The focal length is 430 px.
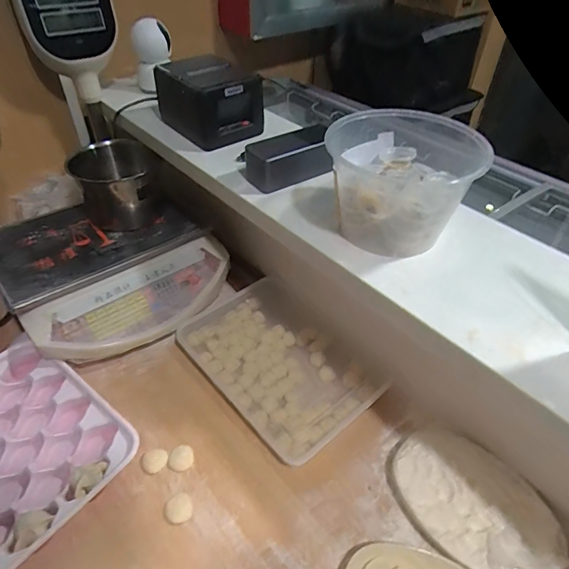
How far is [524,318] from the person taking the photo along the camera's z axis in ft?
1.359

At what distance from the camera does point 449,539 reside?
482 mm

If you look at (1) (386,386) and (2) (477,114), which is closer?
(1) (386,386)

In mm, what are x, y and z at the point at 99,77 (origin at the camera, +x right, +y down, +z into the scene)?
(-338, -378, 778)

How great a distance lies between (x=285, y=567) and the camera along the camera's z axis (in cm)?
47.8

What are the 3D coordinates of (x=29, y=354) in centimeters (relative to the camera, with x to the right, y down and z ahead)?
(-38.8, 10.7, 64.6)

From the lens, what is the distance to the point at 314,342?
0.696 m

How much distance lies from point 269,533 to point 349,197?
0.402 m

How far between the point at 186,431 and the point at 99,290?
0.252 metres

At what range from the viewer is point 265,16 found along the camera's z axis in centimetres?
130.2

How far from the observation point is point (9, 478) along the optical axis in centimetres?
52.8

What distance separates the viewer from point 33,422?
1.926 ft

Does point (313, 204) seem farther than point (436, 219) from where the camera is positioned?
Yes

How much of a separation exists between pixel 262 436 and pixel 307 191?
33.4 cm

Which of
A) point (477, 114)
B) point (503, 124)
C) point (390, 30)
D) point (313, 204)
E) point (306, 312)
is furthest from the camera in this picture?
point (503, 124)

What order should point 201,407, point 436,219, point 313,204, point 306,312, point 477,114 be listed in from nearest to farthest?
point 436,219 < point 313,204 < point 201,407 < point 306,312 < point 477,114

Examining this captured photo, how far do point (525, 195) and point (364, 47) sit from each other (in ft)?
2.641

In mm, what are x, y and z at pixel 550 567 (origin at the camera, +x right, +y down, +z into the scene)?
(288, 307, 461)

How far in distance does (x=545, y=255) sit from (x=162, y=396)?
531 millimetres

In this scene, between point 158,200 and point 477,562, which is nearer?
point 477,562

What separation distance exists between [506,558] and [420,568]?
10.1 centimetres

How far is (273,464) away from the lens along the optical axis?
0.559 meters

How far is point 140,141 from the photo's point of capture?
2.393ft
